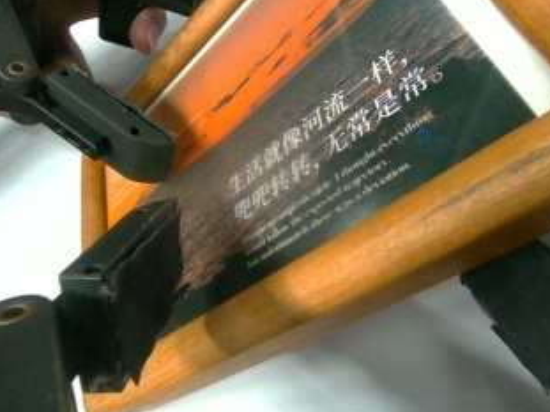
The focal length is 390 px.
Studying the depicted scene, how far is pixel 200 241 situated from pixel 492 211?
0.080m

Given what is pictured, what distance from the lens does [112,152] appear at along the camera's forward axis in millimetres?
118

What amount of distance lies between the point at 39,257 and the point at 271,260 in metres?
0.161

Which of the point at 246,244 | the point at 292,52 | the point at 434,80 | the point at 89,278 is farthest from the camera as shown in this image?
the point at 292,52

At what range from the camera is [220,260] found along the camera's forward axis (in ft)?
0.349

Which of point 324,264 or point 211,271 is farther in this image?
point 211,271

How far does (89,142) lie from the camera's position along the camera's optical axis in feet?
0.379

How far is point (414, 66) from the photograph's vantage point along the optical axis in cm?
8.5

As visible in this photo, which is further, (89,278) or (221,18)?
(221,18)

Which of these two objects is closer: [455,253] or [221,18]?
[455,253]

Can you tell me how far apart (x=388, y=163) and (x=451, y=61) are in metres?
0.025

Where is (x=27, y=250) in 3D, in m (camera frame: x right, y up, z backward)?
(-0.135, -0.024, -0.212)

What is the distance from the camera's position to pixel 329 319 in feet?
0.268

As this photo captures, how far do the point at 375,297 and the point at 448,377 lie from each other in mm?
45

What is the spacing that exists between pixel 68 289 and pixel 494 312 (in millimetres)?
79

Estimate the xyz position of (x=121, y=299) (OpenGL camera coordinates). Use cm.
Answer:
(-2.6, -1.6, -6.5)

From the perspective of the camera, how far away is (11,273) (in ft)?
0.690

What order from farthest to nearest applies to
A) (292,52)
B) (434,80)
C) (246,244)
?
1. (292,52)
2. (246,244)
3. (434,80)

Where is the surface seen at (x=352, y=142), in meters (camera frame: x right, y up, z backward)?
(0.018, 0.015, -0.090)

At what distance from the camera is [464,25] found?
81 mm

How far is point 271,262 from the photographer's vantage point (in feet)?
0.327

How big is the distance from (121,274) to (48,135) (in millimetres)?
227

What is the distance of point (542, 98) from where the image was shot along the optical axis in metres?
0.067
